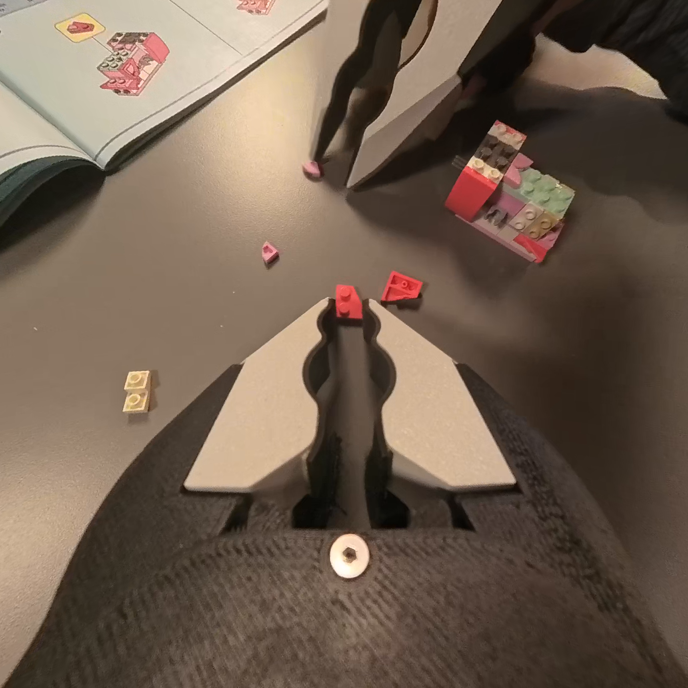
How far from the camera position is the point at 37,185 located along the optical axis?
0.466ft

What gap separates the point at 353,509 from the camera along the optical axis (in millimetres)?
136

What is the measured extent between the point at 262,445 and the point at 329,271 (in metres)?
0.105

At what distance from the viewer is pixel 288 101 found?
18.0 centimetres

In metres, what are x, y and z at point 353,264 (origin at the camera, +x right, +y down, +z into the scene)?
(0.005, -0.040, 0.161)

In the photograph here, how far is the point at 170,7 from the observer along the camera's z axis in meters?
0.186

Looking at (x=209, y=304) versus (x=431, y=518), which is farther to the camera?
(x=209, y=304)

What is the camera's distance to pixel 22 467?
129mm

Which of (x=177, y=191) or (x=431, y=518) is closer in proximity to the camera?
(x=431, y=518)

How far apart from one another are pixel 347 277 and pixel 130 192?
0.114 meters

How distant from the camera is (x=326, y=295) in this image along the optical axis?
0.156 meters

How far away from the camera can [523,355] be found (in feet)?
0.516

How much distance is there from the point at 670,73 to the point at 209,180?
287 millimetres

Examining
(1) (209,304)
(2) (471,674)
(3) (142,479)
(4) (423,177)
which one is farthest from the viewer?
(4) (423,177)

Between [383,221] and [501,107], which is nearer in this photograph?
[383,221]

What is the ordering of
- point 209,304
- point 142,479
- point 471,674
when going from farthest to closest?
point 209,304
point 142,479
point 471,674

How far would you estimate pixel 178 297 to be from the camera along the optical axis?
0.150 meters

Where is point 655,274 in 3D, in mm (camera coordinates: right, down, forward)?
(175, -40, 174)

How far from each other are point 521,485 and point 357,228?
0.137 m

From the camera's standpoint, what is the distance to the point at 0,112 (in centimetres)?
14.1

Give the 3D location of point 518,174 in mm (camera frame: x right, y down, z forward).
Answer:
(77, -75, 138)

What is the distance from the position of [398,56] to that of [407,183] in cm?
7.0

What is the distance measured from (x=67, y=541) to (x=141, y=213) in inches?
5.51
